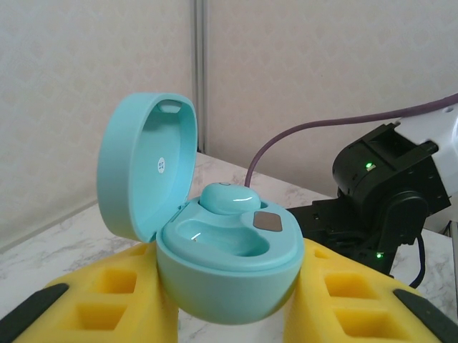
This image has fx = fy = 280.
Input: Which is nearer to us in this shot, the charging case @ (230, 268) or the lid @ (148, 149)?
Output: The charging case.
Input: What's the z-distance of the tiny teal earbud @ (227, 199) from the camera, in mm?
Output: 92 millimeters.
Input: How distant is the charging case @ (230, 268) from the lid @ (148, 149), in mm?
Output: 46 millimeters.
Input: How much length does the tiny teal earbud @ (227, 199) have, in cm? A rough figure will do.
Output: 2 centimeters.
